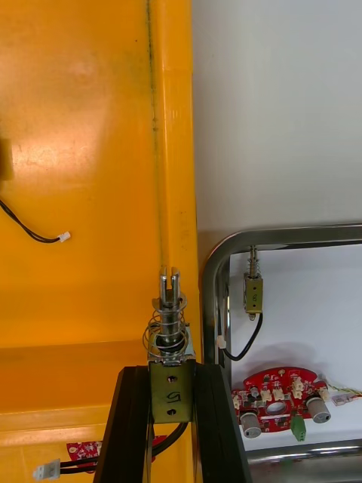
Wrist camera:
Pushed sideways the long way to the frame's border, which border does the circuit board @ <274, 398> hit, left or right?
Left
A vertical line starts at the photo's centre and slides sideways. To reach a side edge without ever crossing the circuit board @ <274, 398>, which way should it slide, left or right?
Left
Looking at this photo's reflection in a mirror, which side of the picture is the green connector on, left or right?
Left
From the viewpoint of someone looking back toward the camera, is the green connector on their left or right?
Left
